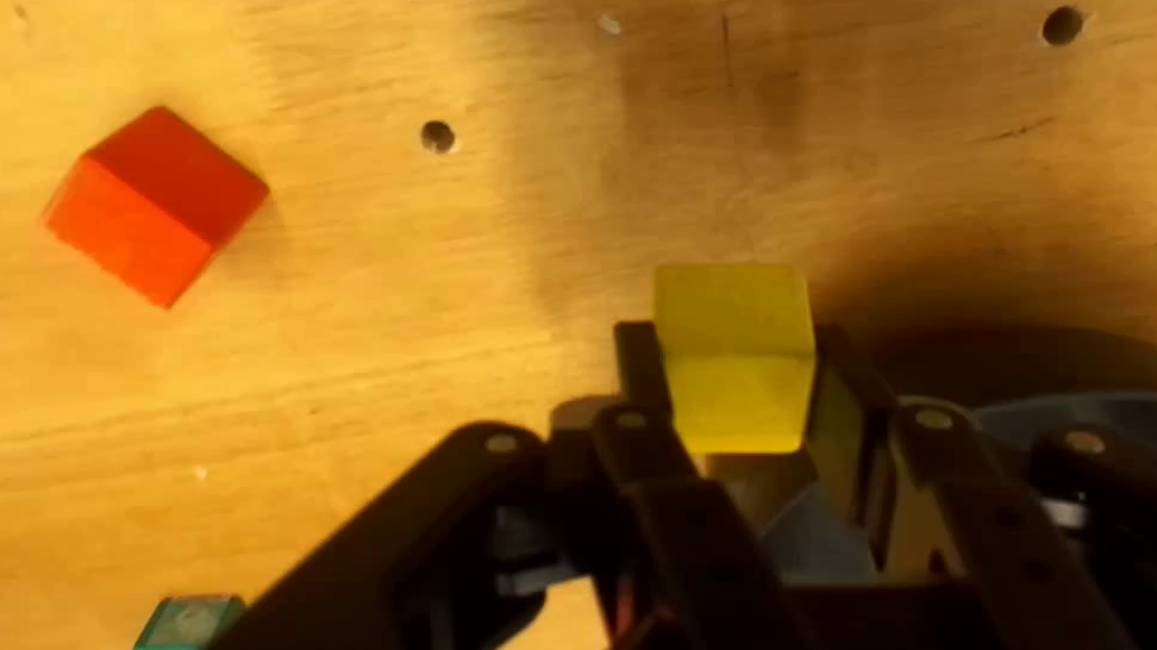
what is distance of the small yellow block at (732, 308) to the camera
around 16.3cm
Measure the width of the small yellow block at (732, 308) from the image.
around 2.7cm
